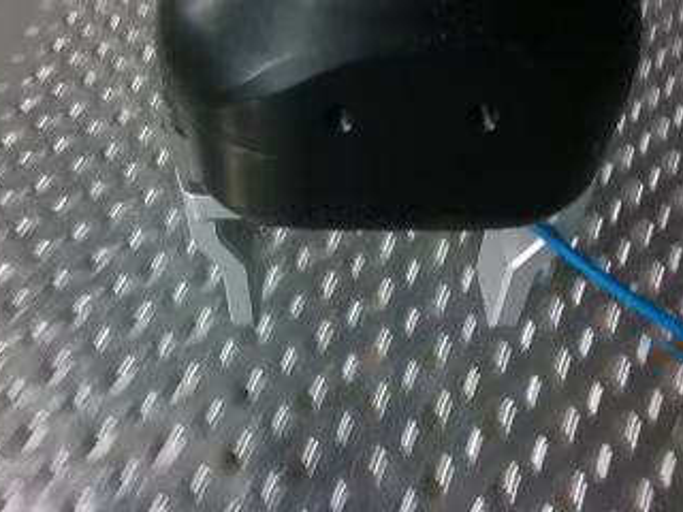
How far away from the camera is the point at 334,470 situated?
0.190m

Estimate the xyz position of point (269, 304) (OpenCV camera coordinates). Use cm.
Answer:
(-2.5, 1.7, 22.1)

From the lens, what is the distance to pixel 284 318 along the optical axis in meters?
0.218

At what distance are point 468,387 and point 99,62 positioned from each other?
0.683 feet

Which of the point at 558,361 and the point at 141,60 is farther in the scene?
the point at 141,60

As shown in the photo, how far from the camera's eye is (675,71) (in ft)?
1.031

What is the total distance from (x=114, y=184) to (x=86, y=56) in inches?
3.06

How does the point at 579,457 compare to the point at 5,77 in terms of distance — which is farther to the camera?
the point at 5,77

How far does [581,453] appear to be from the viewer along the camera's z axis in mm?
201

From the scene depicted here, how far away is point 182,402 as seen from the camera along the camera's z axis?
19.8 centimetres

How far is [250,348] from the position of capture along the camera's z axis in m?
0.211

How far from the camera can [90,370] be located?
0.201 m

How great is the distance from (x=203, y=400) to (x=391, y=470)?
61 millimetres

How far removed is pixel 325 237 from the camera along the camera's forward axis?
0.240m

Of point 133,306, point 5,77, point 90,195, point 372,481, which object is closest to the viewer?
point 372,481

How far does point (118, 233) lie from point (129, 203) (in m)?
0.014

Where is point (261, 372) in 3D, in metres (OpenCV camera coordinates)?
(-0.026, 0.037, 0.206)

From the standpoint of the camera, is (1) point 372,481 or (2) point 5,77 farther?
(2) point 5,77

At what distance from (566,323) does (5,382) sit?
0.606 ft

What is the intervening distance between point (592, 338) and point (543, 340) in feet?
0.058

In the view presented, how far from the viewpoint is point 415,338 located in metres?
0.219

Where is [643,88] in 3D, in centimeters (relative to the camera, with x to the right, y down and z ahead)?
(13.9, -7.7, 30.5)

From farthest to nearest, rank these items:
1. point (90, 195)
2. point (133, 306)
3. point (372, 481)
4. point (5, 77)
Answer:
point (5, 77), point (90, 195), point (133, 306), point (372, 481)
